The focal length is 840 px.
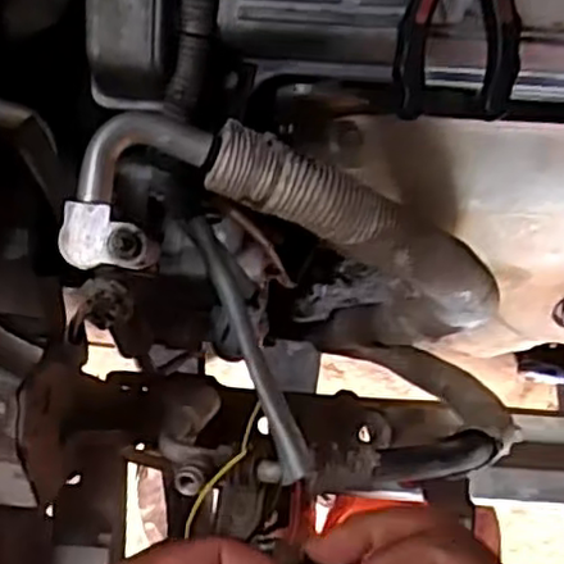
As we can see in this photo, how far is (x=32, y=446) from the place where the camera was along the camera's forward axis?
382mm

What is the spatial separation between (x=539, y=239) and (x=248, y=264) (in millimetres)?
186

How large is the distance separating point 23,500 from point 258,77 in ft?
0.82

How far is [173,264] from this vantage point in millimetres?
539

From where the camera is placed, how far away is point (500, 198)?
54.4cm

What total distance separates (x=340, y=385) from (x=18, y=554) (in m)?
0.93

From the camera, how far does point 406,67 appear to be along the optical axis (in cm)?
40.6

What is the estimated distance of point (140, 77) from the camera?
416mm

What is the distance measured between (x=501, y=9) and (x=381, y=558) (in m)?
0.25

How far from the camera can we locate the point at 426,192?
542 mm

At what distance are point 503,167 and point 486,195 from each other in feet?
0.06

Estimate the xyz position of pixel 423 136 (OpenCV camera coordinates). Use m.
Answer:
(0.082, -0.083, 0.527)

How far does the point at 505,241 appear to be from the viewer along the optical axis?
566 millimetres

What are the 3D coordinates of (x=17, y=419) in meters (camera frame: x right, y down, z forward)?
(-0.120, 0.062, 0.363)

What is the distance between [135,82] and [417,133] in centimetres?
18.5

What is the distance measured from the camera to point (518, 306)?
2.120 feet

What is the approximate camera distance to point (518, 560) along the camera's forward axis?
1.34m

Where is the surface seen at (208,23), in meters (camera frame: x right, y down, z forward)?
(-0.036, -0.120, 0.420)
